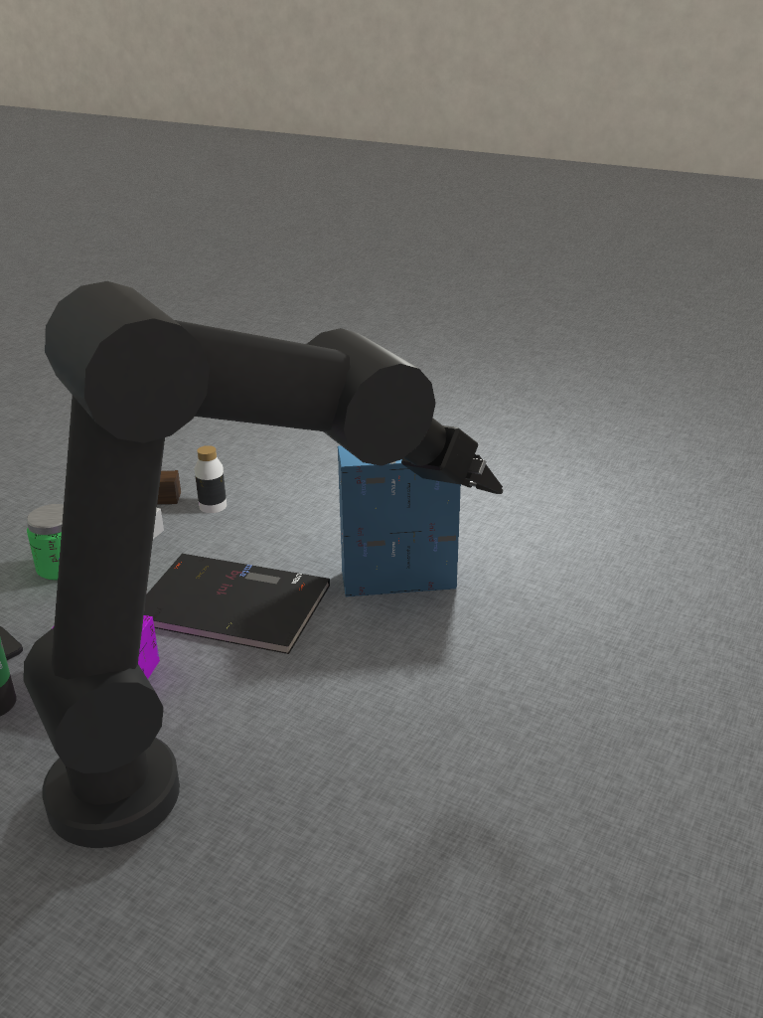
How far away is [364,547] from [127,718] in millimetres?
475

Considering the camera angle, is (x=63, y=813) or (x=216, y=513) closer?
(x=63, y=813)

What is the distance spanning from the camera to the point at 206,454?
1525mm

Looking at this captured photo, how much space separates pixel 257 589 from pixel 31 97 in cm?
498.6

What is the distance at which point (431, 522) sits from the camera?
131.9cm

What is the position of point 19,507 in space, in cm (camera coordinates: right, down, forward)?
(-60.4, -0.2, 159.2)

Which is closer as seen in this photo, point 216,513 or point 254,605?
point 254,605

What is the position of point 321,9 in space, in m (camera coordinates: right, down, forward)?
(-0.268, -2.223, 4.252)

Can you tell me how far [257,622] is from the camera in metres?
1.297

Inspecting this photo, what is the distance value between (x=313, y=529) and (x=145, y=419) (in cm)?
73.2

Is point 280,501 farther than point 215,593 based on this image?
Yes

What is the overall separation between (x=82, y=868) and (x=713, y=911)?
62.8 centimetres

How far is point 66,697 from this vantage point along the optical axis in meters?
0.906

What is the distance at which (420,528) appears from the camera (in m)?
1.322

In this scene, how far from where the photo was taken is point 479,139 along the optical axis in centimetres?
415.7

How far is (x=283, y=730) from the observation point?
44.86 inches

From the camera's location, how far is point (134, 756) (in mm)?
964

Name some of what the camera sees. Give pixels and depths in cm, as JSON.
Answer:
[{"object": "bottle", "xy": [210, 481], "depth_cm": 154.1}, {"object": "block", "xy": [169, 487], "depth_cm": 158.0}]
